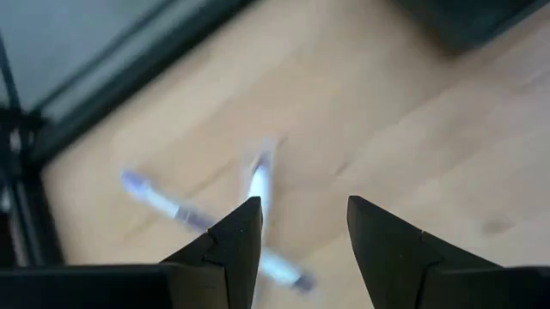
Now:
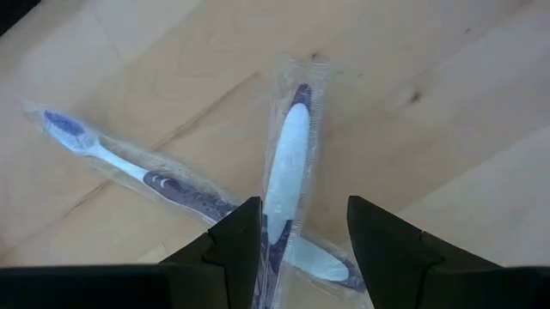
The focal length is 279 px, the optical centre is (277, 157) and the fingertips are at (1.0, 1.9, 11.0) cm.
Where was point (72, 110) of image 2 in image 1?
[139, 166]
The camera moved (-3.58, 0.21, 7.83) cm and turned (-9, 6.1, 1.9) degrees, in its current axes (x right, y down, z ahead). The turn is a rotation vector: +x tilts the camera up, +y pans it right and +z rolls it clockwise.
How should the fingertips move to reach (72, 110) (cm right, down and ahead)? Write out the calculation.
Same point in image 1: (139, 166)
Lens distortion: small
With the camera's turn undone = (139, 166) rotated by (9, -6.1, -1.9) degrees = (98, 127)
Parallax in x = 98 - 72 = 26 px
Pixels from centre = 98 - 277 = -179 px
Depth = (focal length * move right - pixels from centre * move ahead) / parallax = (279 * (-3.58) - (-179) * 7.83) / 26 = (-998.82 - (-1401.57)) / 26 = 402.75 / 26 = 15.5 cm
Right of the camera = (x - centre x) * depth / focal length = (72 - 277) * 15.5 / 279 = -11.4 cm
Down from the camera = (y - centre y) * depth / focal length = (110 - 157) * 15.5 / 279 = -2.6 cm
Offset = (right, down, depth) - fingertips = (-11.4, -2.6, 15.5) - (1.0, 1.9, 11.0) = (-12.4, -4.5, 4.5) cm
Would closing now pinch that exact spot? no
